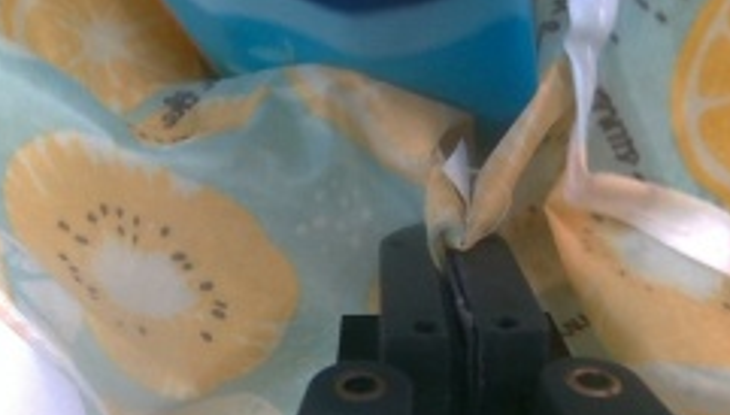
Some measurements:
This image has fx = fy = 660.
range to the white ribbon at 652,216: 0.106 m
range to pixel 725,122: 0.126 m
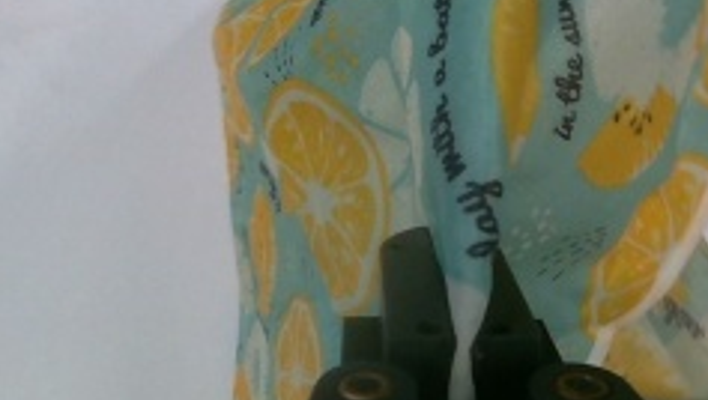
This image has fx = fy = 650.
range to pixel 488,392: 0.078 m
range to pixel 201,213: 0.333 m
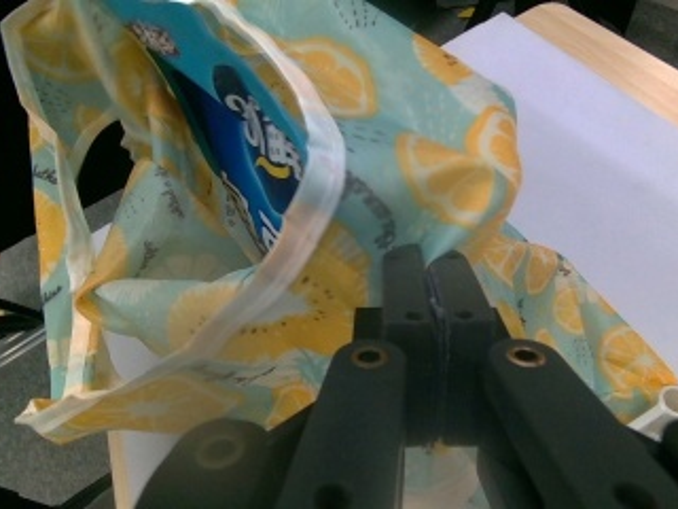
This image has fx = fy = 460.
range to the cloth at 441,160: 0.119 m
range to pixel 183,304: 0.162 m
